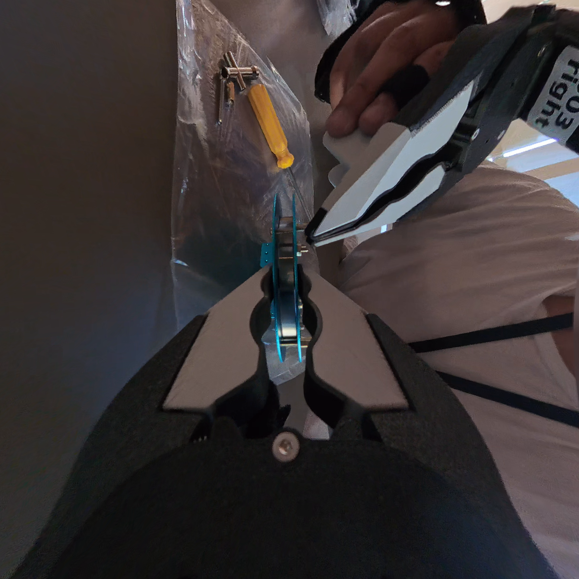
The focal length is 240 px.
Q: What's the depth of the spot at (169, 121) in this frame (millimetres)?
A: Around 158 millimeters
Q: So which is further, the yellow-handled screwdriver at (269, 122) or the disc assembly at (275, 291)?
A: The yellow-handled screwdriver
Q: If I'm looking through this camera, how far away is the spot at (194, 332) (millimetres)?
A: Around 86 millimeters
Q: Need depth of the plastic bag at (219, 188) from the camera. (in millimetres)
A: Around 186 millimeters
Q: What is the depth value of the metal cross wrench at (233, 73) (millimetres)?
A: Around 199 millimeters
Q: Which object lies further away from the lens, the spot at (406, 291) or the spot at (73, 301)?
A: The spot at (406, 291)
Q: Is the spot at (293, 69) farther from the camera than the spot at (527, 514)?
A: Yes
